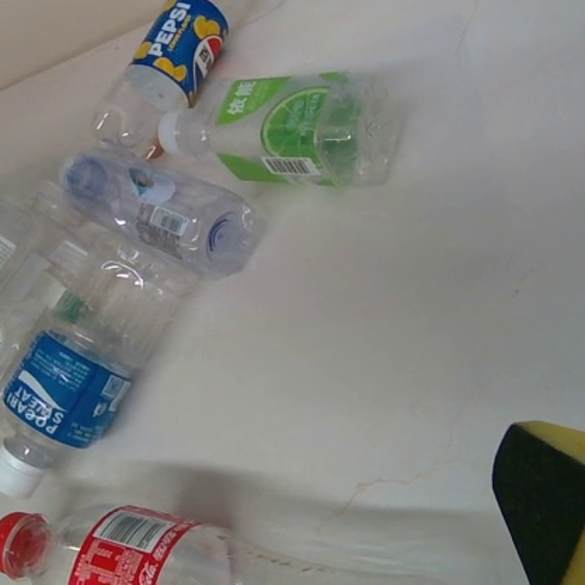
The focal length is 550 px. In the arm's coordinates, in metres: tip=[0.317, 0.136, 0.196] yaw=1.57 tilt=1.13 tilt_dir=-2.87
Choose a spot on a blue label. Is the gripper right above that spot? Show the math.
Blue label: at (62, 394)
Spot straight below the gripper: (442, 545)
Offset right in the picture ≈ -0.174 m
Offset up in the picture ≈ 0.076 m
Picture right, in the arm's axes = (cos(yaw), sin(yaw)) = (cos(1.57), sin(1.57)) = (0.001, 1.000)
Picture up, in the arm's axes = (-sin(yaw), cos(yaw)) = (-1.000, 0.001)
Move = offset right * picture right + offset up * picture up = -0.174 * (0.001, 1.000) + 0.076 * (-1.000, 0.001) = (-0.076, -0.174) m
New position = tip + move = (0.317, 0.136) + (-0.076, -0.174) = (0.241, -0.038) m
Distance to move = sqrt((-0.076)^2 + (-0.174)^2) = 0.190 m
Lined up (within 0.02 m)? 0.190 >= 0.02, so no
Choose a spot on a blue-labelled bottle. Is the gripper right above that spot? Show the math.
Blue-labelled bottle: at (169, 69)
Spot straight below the gripper: (442, 545)
Offset right in the picture ≈ -0.122 m
Offset up in the picture ≈ 0.320 m
Picture right, in the arm's axes = (cos(yaw), sin(yaw)) = (cos(1.57), sin(1.57)) = (0.001, 1.000)
Picture up, in the arm's axes = (-sin(yaw), cos(yaw)) = (-1.000, 0.001)
Move = offset right * picture right + offset up * picture up = -0.122 * (0.001, 1.000) + 0.320 * (-1.000, 0.001) = (-0.320, -0.122) m
New position = tip + move = (0.317, 0.136) + (-0.320, -0.122) = (-0.003, 0.014) m
Distance to move = sqrt((-0.320)^2 + (-0.122)^2) = 0.342 m
Lined up (within 0.02 m)? 0.342 >= 0.02, so no
